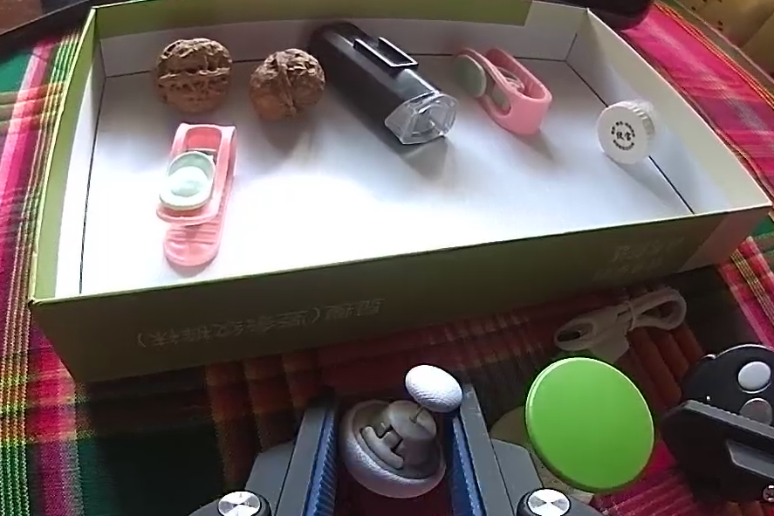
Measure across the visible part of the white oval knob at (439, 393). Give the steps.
True size ~ 1.2 cm
Edges: (408, 372), (458, 405)
Apparent size = sqrt((458 - 408)**2 + (405 - 372)**2) = 60 px
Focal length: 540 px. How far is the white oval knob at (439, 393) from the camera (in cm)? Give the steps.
Depth = focal length * true size / apparent size = 540 * 1.2 / 60 = 10.8 cm
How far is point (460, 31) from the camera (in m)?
0.24
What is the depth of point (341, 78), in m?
0.20
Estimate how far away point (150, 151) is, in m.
0.17
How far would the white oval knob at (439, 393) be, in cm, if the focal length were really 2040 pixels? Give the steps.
Depth = focal length * true size / apparent size = 2040 * 1.2 / 60 = 40.8 cm
